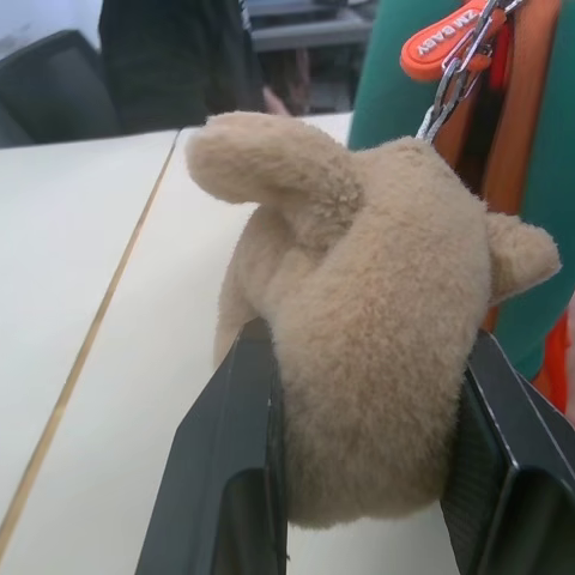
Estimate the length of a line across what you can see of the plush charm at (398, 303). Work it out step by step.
Actual span ~ 7.1 cm
Opposite edges: (216, 328), (534, 285)
Span in pixels = sqrt((534 - 216)**2 + (328 - 285)**2) = 321 px
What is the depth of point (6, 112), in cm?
85.5
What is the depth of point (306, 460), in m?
0.07
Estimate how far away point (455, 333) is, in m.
0.07
